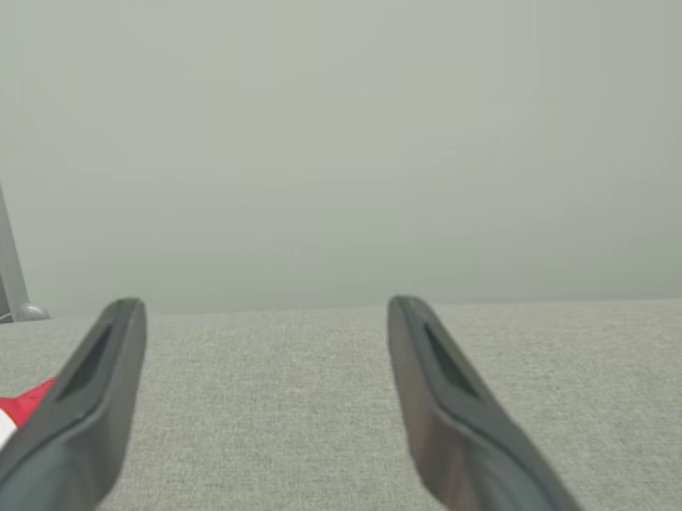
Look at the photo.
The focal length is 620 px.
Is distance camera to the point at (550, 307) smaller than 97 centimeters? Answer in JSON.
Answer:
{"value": true}
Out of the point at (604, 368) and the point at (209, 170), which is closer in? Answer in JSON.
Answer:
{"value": "point at (604, 368)"}
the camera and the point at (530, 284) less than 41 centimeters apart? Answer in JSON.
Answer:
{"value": false}
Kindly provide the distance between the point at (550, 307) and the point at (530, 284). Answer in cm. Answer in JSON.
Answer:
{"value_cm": 25.4}
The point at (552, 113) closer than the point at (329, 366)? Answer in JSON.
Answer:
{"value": false}
